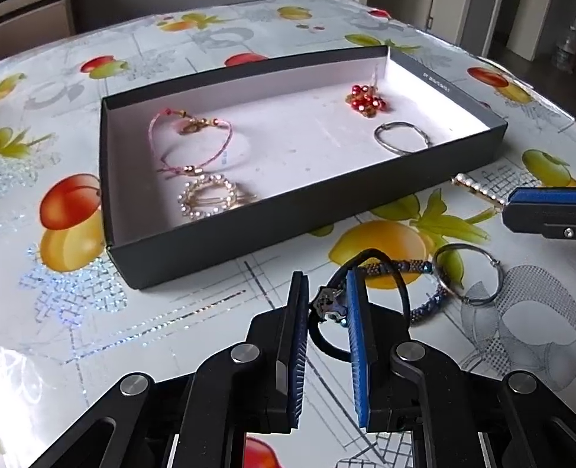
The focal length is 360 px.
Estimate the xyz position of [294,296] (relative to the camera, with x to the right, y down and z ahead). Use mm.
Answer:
(2, 18, 105)

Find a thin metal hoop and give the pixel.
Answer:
(466, 276)

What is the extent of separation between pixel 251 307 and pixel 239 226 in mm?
44

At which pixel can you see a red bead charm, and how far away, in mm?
(366,99), 310 mm

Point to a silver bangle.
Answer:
(402, 137)

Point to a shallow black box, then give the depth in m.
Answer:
[306,211], 0.209 m

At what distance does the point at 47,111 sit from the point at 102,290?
0.880ft

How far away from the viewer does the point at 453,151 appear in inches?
9.17

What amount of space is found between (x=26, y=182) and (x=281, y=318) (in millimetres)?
283

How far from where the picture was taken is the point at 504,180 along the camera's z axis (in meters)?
0.260

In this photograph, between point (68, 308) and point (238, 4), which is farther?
point (238, 4)

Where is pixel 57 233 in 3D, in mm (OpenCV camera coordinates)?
(-164, 4, 222)

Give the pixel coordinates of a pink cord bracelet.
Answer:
(191,146)

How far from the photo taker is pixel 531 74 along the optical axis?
224.3cm

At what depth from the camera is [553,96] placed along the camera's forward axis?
2.012m

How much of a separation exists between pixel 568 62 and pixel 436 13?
66.90 inches

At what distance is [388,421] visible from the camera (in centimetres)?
6.8

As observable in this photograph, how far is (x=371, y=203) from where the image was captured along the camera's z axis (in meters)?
0.233

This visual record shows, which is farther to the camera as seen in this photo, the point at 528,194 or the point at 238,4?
the point at 238,4

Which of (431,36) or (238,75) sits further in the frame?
(431,36)

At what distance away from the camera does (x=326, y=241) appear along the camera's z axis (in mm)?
222

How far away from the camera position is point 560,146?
0.981 feet
